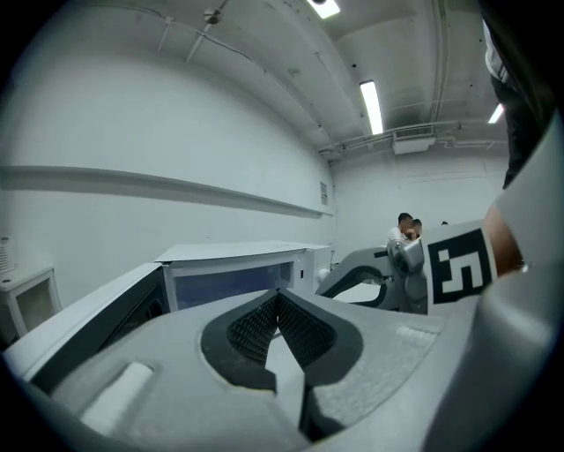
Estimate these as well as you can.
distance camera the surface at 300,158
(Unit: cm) Roughly 242.9 centimetres.
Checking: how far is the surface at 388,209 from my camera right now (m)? Roughly 2.814 metres.
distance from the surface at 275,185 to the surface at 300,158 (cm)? Roughly 103.8 centimetres.
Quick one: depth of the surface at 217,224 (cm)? Roughly 134.9 centimetres.
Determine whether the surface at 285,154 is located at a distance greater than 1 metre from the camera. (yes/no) Yes.
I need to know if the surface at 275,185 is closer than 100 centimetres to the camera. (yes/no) No.
